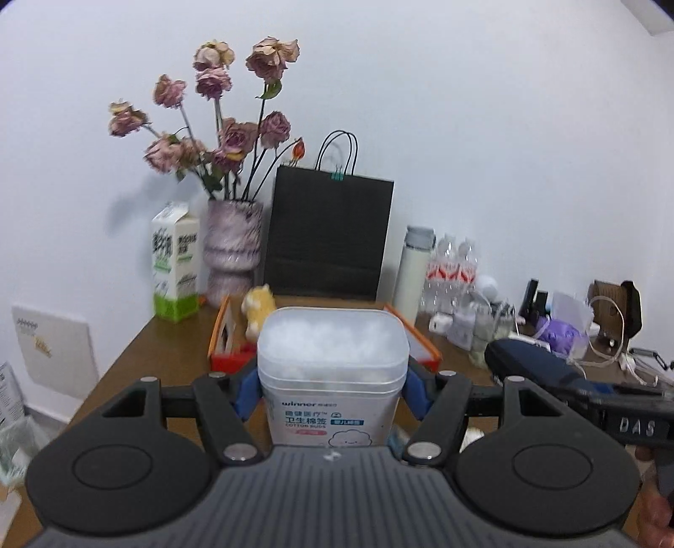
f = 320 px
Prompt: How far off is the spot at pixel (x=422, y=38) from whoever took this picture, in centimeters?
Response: 63.4 cm

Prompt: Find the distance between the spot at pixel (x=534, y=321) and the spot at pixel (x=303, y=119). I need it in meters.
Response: 0.875 m

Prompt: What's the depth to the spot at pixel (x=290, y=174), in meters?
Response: 0.625 m

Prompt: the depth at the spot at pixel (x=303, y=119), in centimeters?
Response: 67.9 cm

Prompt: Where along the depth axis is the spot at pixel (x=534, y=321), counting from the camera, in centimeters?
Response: 83.0 cm

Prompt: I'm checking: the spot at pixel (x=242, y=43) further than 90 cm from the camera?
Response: No

